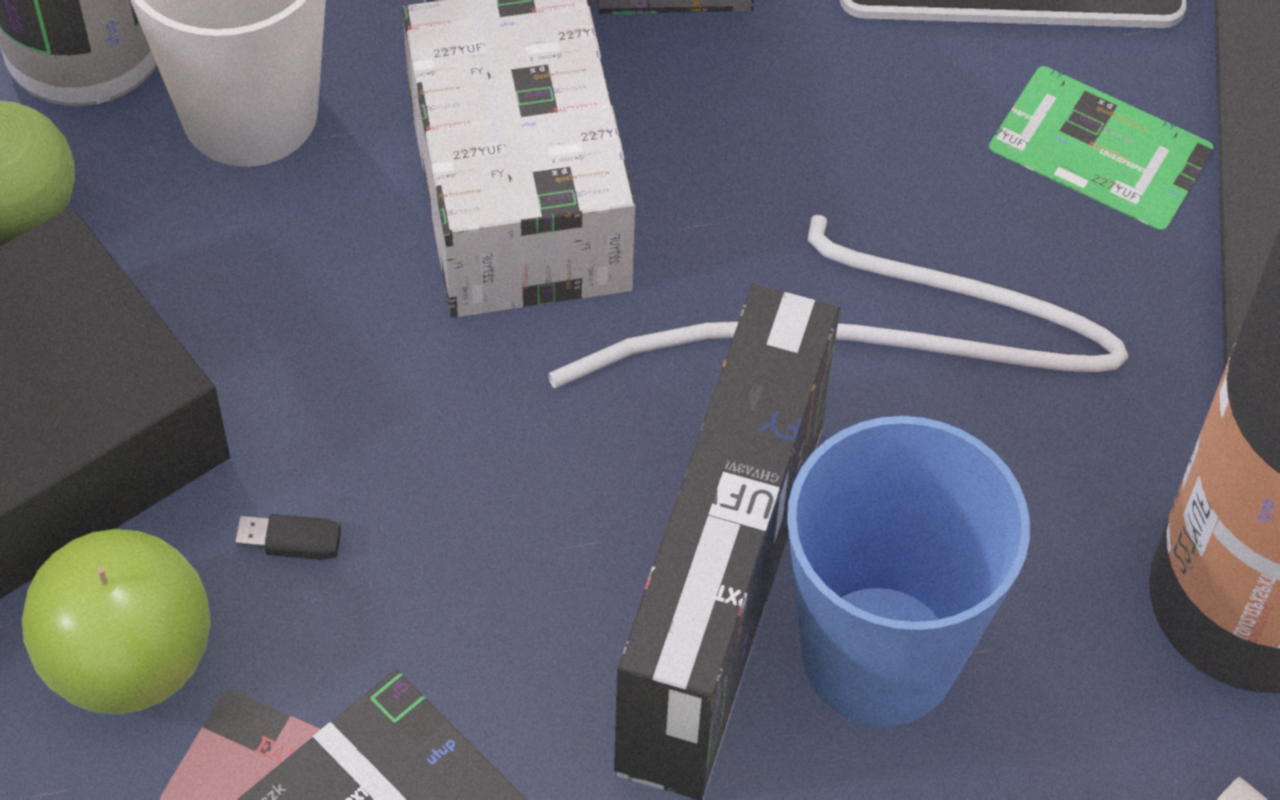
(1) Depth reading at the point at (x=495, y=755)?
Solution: 1079 millimeters
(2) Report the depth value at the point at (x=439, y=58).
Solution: 1170 millimeters
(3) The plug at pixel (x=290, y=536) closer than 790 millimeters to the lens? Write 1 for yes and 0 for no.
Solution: 0
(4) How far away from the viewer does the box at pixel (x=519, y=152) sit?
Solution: 1146 millimeters
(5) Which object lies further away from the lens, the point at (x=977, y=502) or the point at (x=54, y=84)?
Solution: the point at (x=54, y=84)
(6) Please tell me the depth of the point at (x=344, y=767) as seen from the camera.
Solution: 864 millimeters
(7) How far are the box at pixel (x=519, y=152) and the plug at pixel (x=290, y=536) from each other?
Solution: 183 millimeters
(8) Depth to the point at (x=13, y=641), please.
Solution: 1100 millimeters
